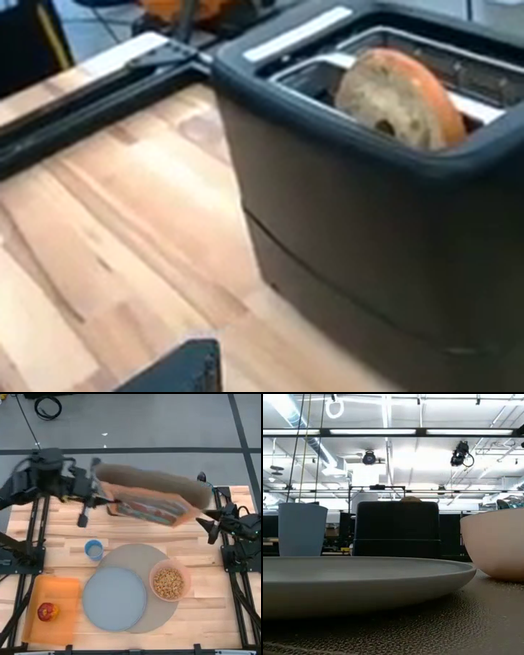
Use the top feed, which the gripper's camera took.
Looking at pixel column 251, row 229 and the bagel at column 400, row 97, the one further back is pixel column 251, row 229.
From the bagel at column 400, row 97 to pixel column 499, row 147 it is six centimetres.
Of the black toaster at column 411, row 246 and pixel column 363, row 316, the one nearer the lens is the black toaster at column 411, row 246.
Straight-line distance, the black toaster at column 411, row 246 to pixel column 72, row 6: three hundred thirty-four centimetres.
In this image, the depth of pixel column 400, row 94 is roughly thirty-eight centimetres.
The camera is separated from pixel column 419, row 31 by forty-six centimetres.
